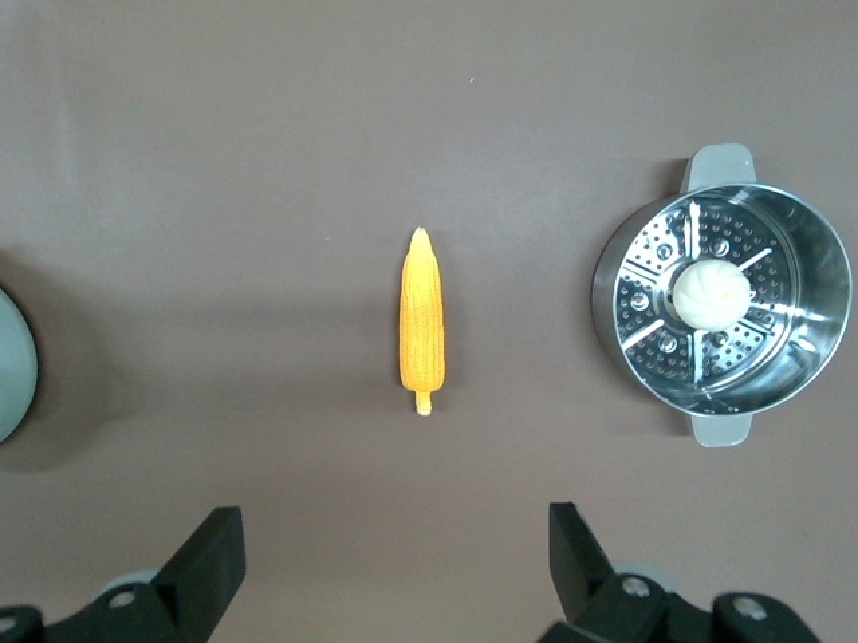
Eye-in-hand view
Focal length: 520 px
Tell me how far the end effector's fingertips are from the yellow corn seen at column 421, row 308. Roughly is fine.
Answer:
About 40 cm.
